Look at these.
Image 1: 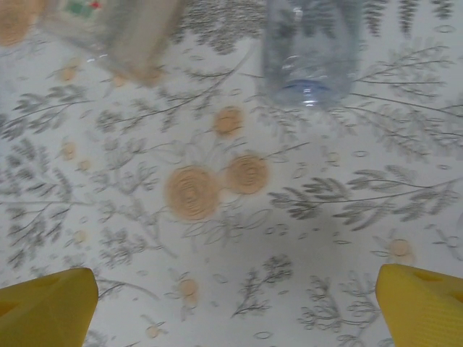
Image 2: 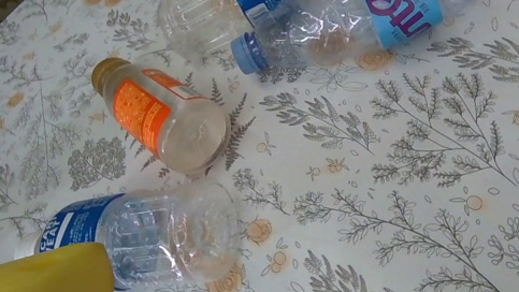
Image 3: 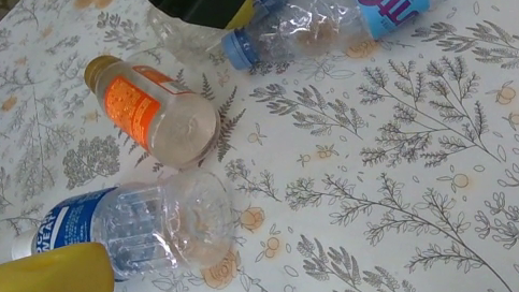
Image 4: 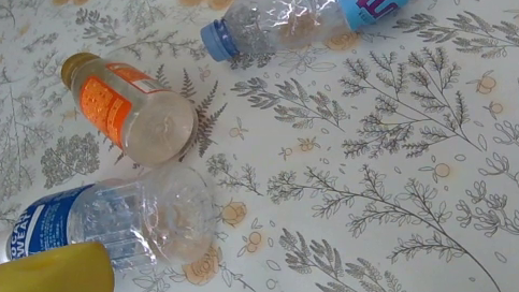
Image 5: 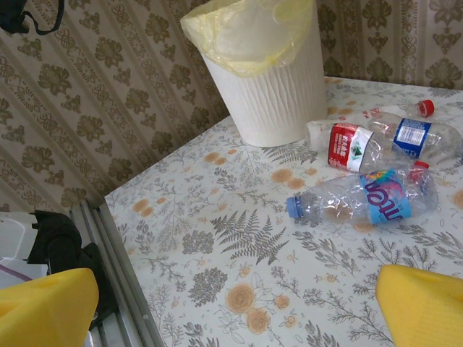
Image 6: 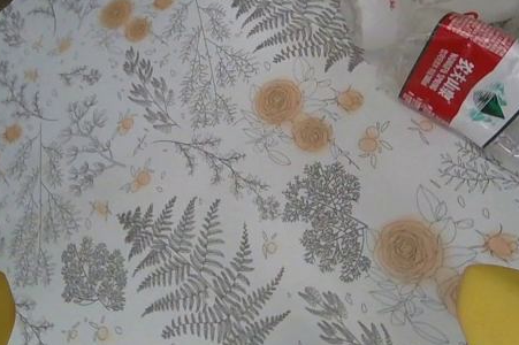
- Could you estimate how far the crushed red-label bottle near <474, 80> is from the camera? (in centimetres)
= 26.2
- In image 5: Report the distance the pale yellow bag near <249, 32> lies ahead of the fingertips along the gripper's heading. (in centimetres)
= 44.0
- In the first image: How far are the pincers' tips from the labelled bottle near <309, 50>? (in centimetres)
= 15.6
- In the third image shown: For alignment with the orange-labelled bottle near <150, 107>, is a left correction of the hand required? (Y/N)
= Y
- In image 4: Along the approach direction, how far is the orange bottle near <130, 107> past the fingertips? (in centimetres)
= 19.4
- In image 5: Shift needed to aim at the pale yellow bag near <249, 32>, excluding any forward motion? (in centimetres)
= 2.9 to the right and 8.6 up
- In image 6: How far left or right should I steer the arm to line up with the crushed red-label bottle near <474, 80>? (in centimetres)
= 14.4 to the right
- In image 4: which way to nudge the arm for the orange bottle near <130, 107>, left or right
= left
